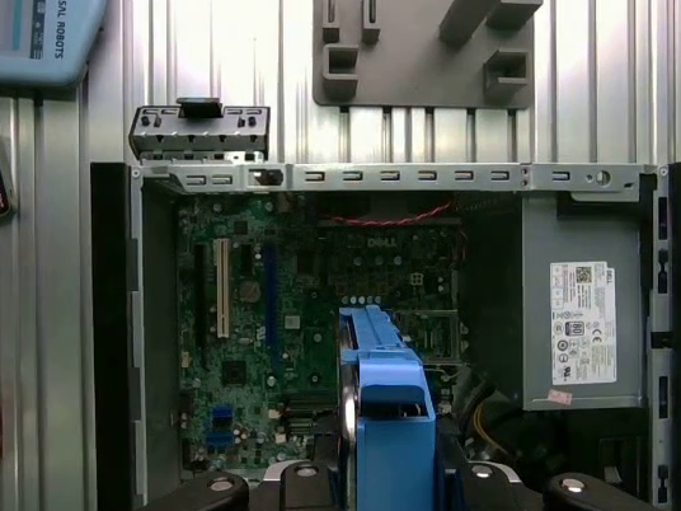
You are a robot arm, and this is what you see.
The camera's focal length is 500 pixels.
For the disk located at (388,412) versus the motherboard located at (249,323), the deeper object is the motherboard.
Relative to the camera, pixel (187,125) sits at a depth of thirty-three centimetres.
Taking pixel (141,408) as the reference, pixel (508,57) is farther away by fourteen centimetres.
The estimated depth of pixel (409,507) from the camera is thirteen centimetres.
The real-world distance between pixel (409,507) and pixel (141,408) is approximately twenty-one centimetres.
